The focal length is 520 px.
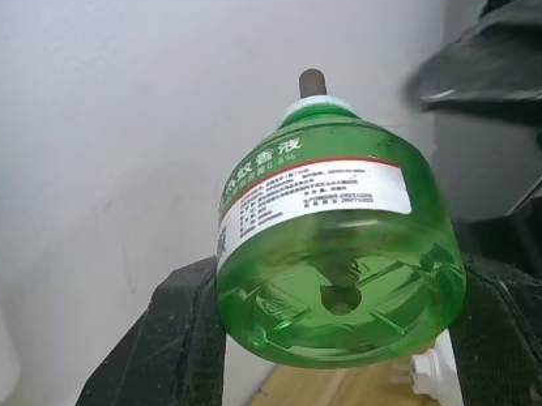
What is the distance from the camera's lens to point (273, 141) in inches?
3.69

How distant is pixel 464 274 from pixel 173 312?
0.147 ft

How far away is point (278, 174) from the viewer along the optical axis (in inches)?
3.29

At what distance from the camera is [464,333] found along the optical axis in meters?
0.084

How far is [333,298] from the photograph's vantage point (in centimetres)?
8.1

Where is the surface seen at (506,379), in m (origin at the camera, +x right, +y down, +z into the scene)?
(0.032, 0.024, 0.068)

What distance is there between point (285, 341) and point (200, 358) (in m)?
0.020

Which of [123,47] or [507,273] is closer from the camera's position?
[507,273]

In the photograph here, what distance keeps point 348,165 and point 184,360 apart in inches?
1.46

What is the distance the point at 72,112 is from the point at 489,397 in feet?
0.640

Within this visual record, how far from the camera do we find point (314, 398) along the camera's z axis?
1.266 feet

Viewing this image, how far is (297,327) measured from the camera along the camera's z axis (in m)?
0.086

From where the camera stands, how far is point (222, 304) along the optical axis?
0.271 feet

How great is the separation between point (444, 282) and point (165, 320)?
1.66 inches

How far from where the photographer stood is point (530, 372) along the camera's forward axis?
0.206ft

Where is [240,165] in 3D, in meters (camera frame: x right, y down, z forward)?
(-0.006, -0.007, 0.096)

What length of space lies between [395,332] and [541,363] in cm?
2.9

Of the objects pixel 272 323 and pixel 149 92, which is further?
pixel 149 92

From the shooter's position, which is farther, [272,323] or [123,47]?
[123,47]

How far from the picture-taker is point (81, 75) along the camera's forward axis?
8.59 inches

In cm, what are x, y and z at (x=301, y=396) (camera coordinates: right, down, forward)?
(2.2, 14.7, 38.9)
